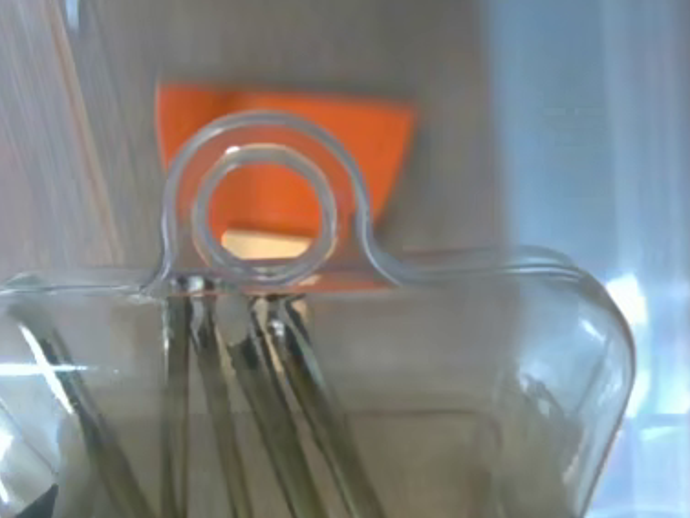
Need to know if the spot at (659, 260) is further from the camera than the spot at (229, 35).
Yep
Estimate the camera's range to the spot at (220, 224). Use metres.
Roughly 0.243 m
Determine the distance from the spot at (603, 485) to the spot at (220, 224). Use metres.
Roughly 0.214 m
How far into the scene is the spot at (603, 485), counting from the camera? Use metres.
Roughly 0.287 m
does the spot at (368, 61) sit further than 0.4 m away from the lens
Nope
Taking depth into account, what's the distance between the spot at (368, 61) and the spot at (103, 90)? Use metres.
Roughly 0.108 m
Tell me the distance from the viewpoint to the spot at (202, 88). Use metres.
Roughly 0.237 m
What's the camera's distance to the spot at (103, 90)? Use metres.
Roughly 0.233 m
